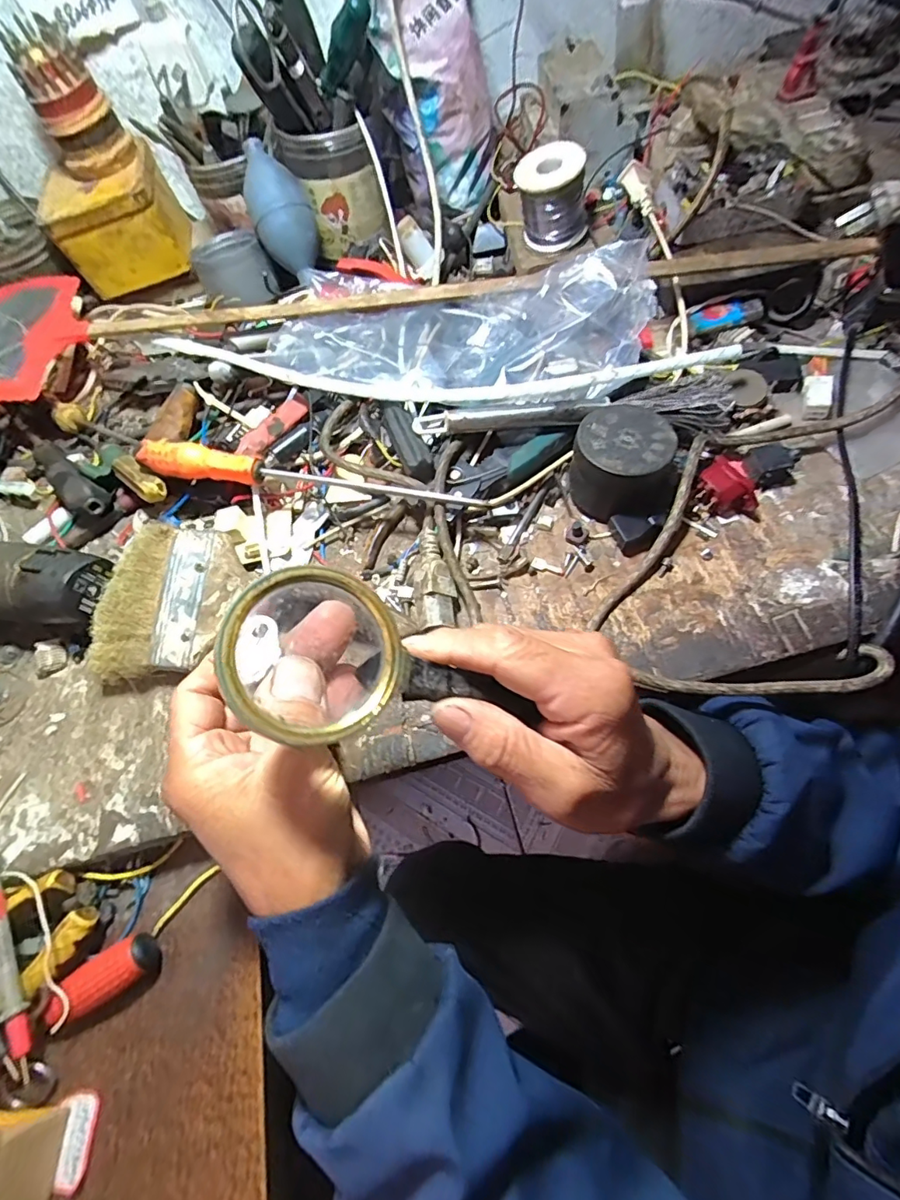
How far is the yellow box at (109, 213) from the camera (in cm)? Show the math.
Edge pixels: (58, 166), (131, 294)
True span ≈ 13.3 cm
Span in the image = √((131 - 58)² + (294 - 166)²) = 147 px
Focal length ≈ 520 px
Depth = focal length · true span / span in the image = 520 · 13.3 / 147 = 47.0 cm
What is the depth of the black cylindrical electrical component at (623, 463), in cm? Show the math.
Edge pixels: (607, 406), (607, 523)
True span ≈ 7.3 cm
Span in the image = 523 - 406 = 117 px
Depth = focal length · true span / span in the image = 520 · 7.3 / 117 = 32.4 cm
